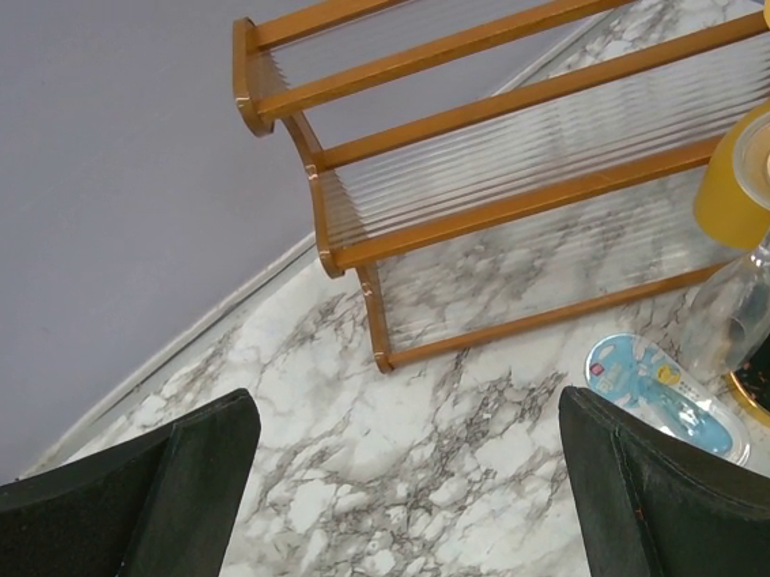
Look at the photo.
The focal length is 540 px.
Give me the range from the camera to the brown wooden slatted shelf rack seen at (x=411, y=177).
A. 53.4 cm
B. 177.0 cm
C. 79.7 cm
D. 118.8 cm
A
